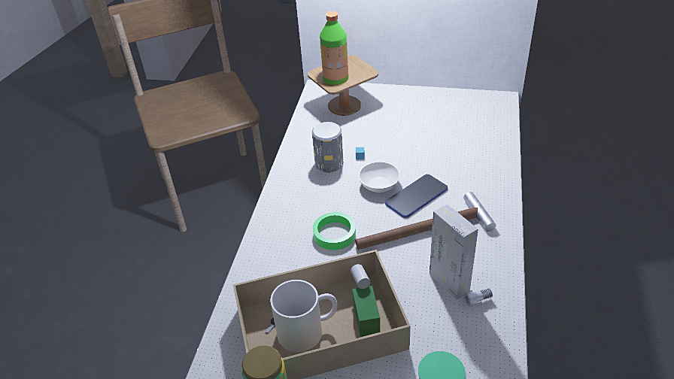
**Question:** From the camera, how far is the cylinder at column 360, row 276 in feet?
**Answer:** 4.1

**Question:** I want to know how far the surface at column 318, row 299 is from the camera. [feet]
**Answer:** 4.0

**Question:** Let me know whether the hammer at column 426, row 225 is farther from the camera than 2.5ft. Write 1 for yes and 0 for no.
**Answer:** 1

